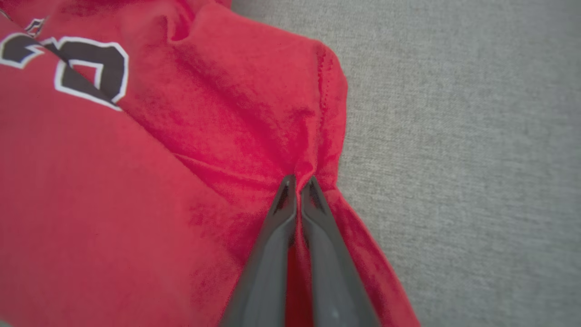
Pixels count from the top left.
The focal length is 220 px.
Please report the distance between the lens and the point at (258, 56).
A. 49.6 cm B. 4.7 cm C. 22.7 cm D. 10.4 cm
D
Which is nearest the camera out of the point at (350, 26) and the point at (459, 264)?
A. the point at (459, 264) B. the point at (350, 26)
A
Guess how far the point at (482, 253) is from the lens.
A. 8.1 cm B. 11.4 cm
A
How far from the point at (350, 26) is the point at (258, 56)?
A. 6.4 cm B. 11.2 cm
A
Along the viewing direction, how far away is the point at (472, 86)?
A. 6.2 cm B. 3.6 cm C. 10.7 cm
C
